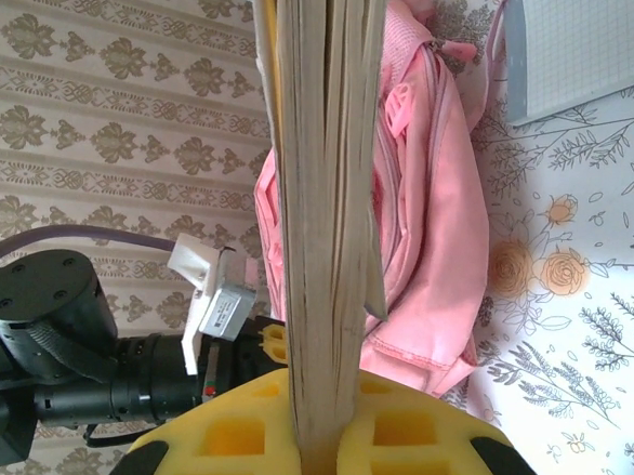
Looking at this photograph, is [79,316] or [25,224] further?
[25,224]

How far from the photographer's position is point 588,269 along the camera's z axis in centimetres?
24.4

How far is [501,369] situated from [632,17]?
0.227 metres

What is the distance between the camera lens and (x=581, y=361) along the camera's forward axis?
244 mm

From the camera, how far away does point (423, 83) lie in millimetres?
316

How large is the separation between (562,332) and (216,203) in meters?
0.630

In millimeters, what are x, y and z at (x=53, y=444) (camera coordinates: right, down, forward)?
(-415, 326, 660)

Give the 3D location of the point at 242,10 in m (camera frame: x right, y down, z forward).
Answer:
(-0.136, -0.416, 0.759)

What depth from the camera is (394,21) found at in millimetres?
347

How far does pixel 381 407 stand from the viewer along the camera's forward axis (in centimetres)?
7.3

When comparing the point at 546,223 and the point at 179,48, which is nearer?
the point at 546,223

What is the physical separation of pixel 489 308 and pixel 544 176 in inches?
3.96

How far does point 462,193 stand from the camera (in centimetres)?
28.4

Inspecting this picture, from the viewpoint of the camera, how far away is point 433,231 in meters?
0.286

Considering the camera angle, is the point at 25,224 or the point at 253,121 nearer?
the point at 25,224

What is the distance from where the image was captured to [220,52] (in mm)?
751

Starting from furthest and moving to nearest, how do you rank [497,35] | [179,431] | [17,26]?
[17,26], [497,35], [179,431]

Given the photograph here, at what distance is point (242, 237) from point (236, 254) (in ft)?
1.787

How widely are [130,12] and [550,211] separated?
71.7cm

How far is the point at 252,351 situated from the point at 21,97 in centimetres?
62.2

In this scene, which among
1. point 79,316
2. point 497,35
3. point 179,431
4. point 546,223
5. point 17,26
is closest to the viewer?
point 179,431

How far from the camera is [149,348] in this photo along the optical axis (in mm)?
286

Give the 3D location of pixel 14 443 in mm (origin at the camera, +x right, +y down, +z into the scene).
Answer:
(-183, 124, 253)
